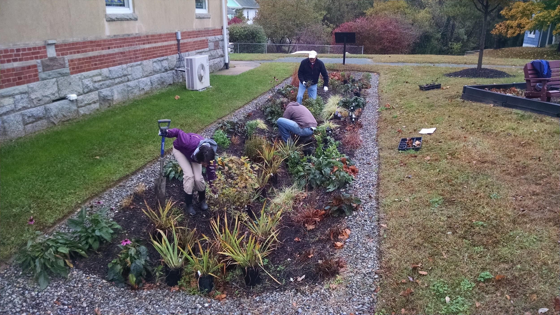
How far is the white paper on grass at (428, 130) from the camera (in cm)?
796.5
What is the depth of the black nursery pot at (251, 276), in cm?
407.8
